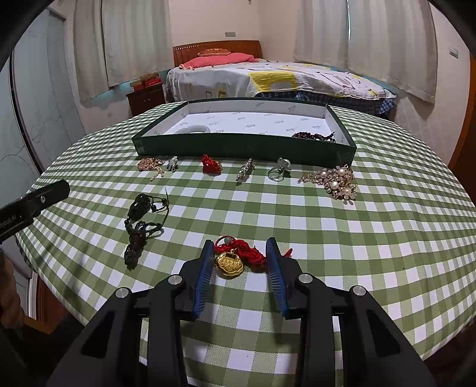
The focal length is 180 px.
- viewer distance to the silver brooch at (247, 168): 20.9 cm
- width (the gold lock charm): 1.6 cm
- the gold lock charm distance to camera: 12.5 cm
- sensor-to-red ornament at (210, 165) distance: 21.1 cm
